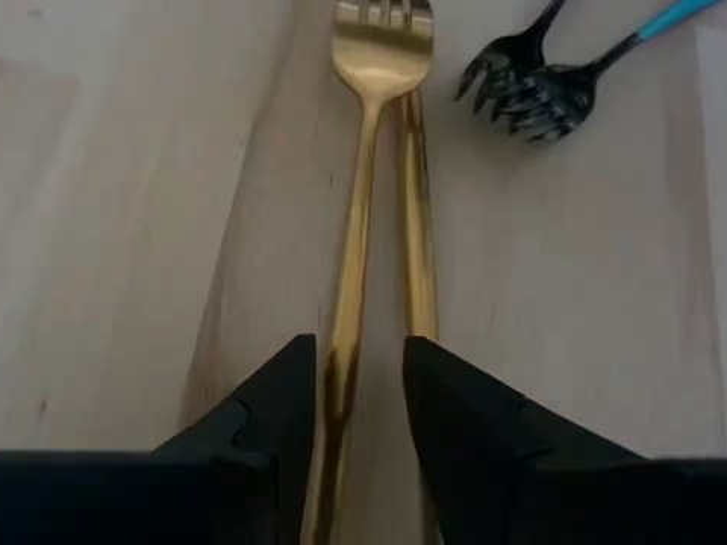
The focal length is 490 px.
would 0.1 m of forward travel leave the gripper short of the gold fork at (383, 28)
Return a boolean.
false

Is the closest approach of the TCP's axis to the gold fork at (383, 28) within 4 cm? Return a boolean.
false

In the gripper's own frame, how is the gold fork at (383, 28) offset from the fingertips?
right: 0.007 m; up: 0.074 m; forward: 0.053 m

